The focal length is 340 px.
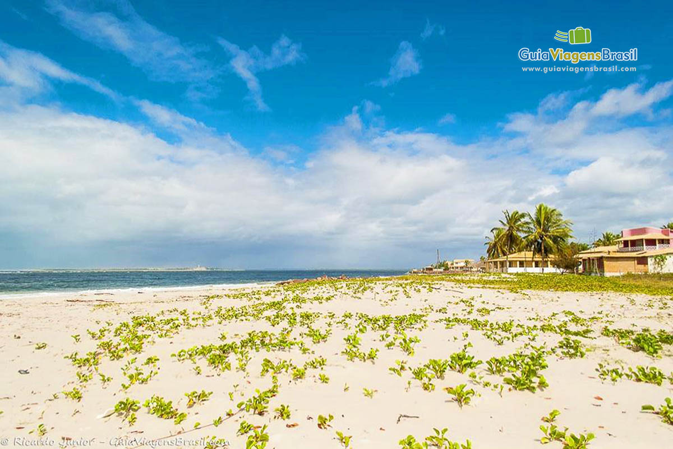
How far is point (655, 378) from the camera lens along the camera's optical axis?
5.46m

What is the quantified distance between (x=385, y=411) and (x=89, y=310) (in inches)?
633

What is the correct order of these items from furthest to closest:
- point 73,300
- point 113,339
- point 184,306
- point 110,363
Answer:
point 73,300
point 184,306
point 113,339
point 110,363

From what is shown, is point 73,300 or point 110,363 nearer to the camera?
point 110,363

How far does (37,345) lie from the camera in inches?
325

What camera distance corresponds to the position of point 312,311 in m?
13.0

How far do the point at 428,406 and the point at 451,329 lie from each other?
497 centimetres

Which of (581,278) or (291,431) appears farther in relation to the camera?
(581,278)

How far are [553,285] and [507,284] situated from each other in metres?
2.90

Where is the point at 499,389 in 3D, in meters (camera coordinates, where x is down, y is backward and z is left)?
(2.57, -5.33, -2.55)

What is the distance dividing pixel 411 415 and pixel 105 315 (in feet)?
43.7

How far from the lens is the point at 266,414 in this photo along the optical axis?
475cm

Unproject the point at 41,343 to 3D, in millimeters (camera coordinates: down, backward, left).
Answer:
(2962, -8547, 7373)

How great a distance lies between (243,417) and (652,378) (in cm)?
637

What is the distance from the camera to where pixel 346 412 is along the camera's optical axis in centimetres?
479

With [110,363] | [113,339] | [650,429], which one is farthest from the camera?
[113,339]

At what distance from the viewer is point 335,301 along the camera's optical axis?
52.0 feet

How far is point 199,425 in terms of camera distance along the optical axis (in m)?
4.50

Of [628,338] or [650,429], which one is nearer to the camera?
[650,429]

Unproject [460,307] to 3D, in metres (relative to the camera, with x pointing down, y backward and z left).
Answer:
(3.29, -13.54, -4.91)

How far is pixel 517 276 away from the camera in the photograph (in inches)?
1446

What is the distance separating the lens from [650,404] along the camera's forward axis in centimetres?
476

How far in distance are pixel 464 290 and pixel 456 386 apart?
632 inches
